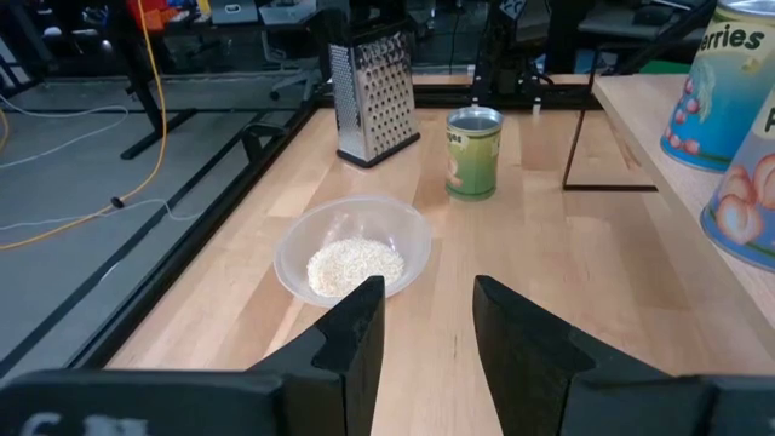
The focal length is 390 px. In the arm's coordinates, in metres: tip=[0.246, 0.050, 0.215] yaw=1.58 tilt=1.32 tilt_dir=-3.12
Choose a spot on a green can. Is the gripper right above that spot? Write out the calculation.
Green can: pixel (475, 122)
Where the gripper would land: below the image
Gap right in the image ≈ 0.087 m
Gap up in the image ≈ 0.385 m
Image right, in the arm's axes = (cos(yaw), sin(yaw)) = (cos(1.58), sin(1.58)) = (-0.009, 1.000)
Image up, in the arm's axes = (-sin(yaw), cos(yaw)) = (-1.000, -0.009)
Move = gap right × image right + gap up × image up = 0.087 × (-0.009, 1.000) + 0.385 × (-1.000, -0.009) = (-0.386, 0.084) m
Goal = tip + move = (0.246, 0.050) + (-0.386, 0.084) = (-0.140, 0.134) m
Length of the move = √((-0.386)² + 0.084²) = 0.395 m
Lined up (within 0.02 m)? 0.395 ≥ 0.02, so no
